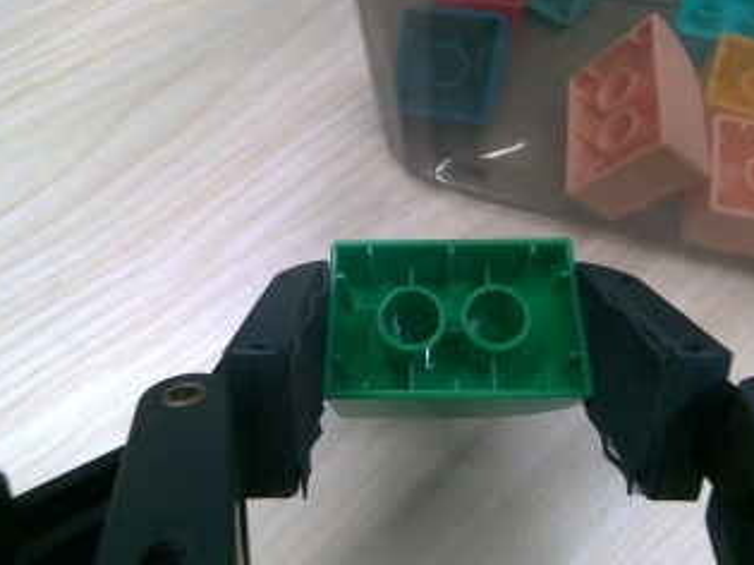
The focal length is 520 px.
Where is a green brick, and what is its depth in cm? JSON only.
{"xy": [455, 329], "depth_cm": 8.7}
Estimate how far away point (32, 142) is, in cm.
18.6
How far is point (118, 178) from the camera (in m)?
0.178
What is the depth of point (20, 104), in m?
0.195
